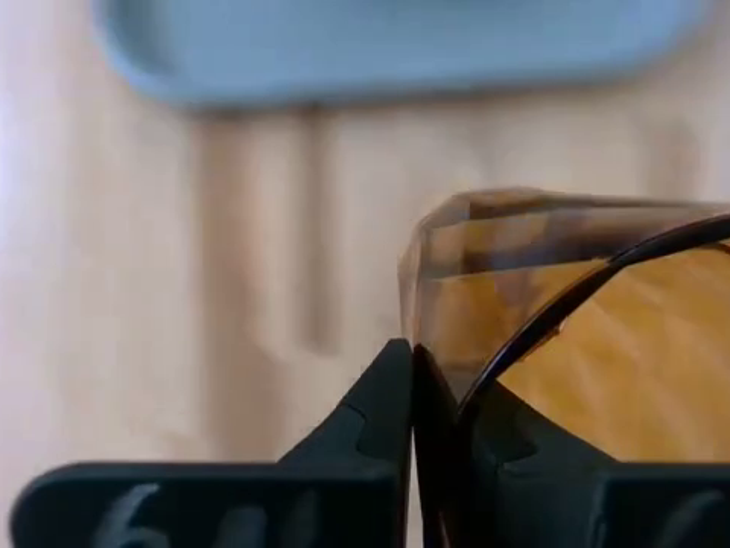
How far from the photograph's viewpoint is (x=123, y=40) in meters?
0.299

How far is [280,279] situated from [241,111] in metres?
0.107

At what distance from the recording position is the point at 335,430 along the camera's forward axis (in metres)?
0.065

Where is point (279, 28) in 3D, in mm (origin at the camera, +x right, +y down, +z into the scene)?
(-53, -153, 307)

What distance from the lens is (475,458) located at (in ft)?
0.219

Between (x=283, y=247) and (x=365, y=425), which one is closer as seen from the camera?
(x=365, y=425)

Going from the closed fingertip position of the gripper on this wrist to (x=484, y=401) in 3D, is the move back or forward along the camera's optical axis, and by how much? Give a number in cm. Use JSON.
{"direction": "back", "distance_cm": 3.5}

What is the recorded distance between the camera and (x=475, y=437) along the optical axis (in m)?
0.067

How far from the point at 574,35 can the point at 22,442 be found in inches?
16.38

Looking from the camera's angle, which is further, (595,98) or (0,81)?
(0,81)

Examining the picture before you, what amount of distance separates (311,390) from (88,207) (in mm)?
182

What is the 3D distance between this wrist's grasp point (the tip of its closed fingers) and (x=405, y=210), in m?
0.196

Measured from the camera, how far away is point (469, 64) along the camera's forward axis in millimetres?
285

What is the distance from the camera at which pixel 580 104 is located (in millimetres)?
289

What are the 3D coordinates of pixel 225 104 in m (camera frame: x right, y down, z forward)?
(-0.083, -0.101, 0.296)

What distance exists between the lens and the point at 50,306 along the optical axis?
31.2 centimetres

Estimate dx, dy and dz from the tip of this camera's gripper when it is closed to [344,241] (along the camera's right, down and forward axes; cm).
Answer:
(-2.5, -4.0, 18.9)

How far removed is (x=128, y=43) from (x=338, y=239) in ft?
0.570

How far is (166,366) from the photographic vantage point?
0.303 metres

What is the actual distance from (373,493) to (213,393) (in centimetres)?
28.7

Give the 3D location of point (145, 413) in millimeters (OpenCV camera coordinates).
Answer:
(-134, 85, 303)

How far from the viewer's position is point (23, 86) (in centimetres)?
32.3

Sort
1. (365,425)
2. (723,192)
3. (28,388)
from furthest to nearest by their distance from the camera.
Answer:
(28,388), (723,192), (365,425)

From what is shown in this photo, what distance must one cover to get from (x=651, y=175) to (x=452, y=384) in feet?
0.872

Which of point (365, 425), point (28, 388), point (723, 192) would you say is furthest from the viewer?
point (28, 388)

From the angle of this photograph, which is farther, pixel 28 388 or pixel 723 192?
pixel 28 388

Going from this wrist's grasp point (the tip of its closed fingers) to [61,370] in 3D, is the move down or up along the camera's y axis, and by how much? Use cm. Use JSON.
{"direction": "down", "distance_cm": 4.0}
